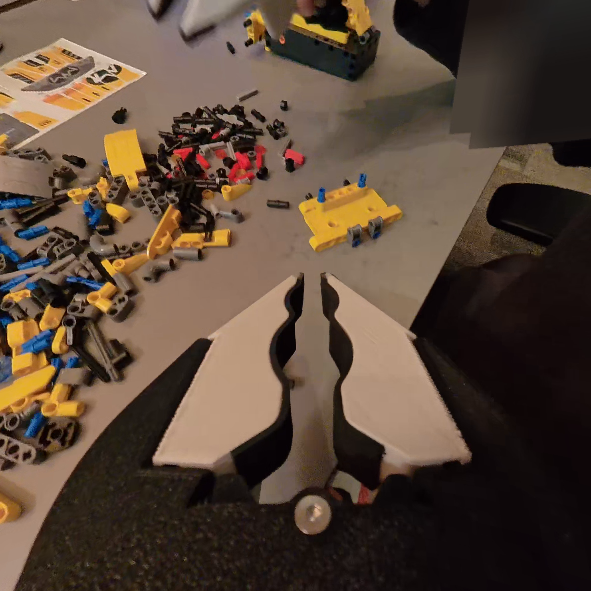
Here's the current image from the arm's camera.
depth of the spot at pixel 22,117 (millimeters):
309
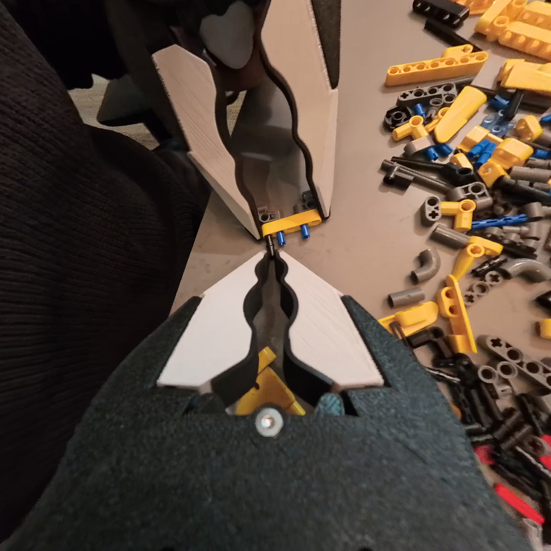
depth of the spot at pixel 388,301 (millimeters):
133
